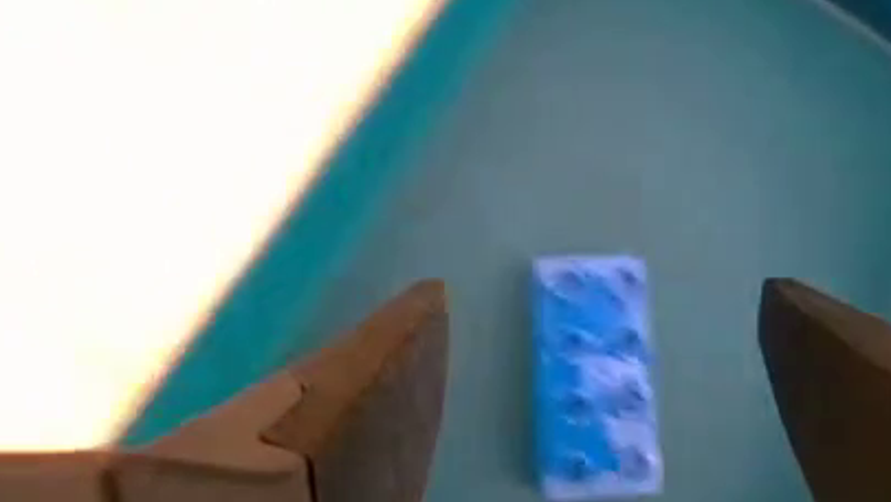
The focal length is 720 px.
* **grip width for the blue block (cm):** 3
